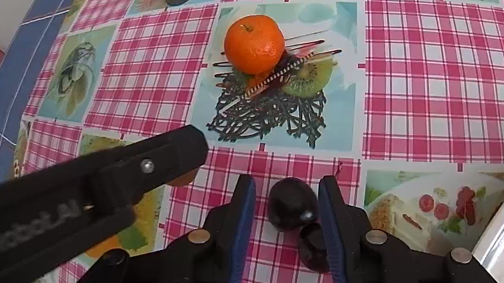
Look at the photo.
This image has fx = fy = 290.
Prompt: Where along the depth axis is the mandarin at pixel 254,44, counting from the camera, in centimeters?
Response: 17.5 centimeters

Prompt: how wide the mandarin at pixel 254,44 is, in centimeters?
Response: 4.0 centimeters

